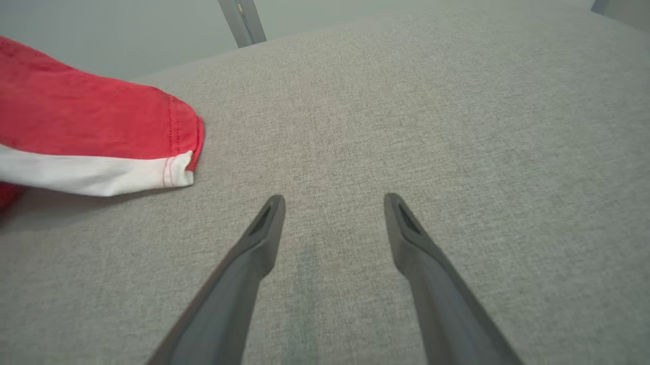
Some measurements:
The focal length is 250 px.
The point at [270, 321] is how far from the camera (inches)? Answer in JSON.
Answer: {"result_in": 4.4}
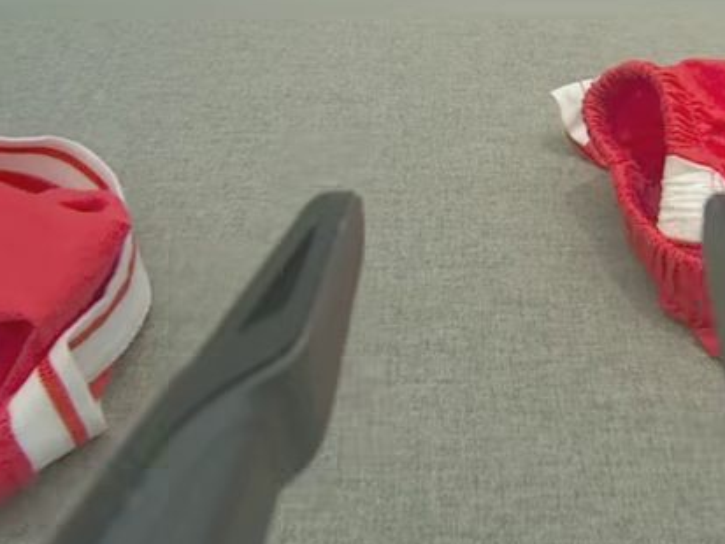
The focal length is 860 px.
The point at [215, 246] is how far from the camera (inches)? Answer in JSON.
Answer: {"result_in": 11.2}
